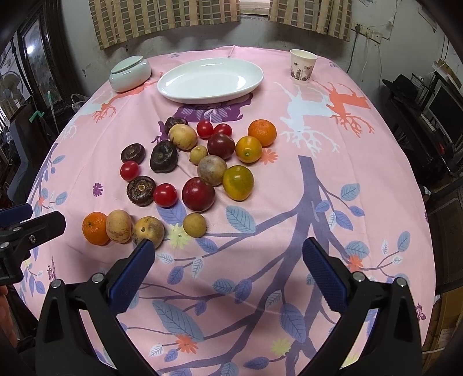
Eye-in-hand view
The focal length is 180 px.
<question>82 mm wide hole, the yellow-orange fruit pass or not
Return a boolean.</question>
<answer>true</answer>
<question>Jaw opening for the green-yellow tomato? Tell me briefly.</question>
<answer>Edge to edge, the green-yellow tomato spans 39 mm.</answer>
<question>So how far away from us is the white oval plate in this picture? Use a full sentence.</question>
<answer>Looking through the camera, the white oval plate is about 392 mm away.</answer>
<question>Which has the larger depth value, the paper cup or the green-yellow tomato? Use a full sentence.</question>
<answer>For the paper cup versus the green-yellow tomato, the deeper object is the paper cup.</answer>
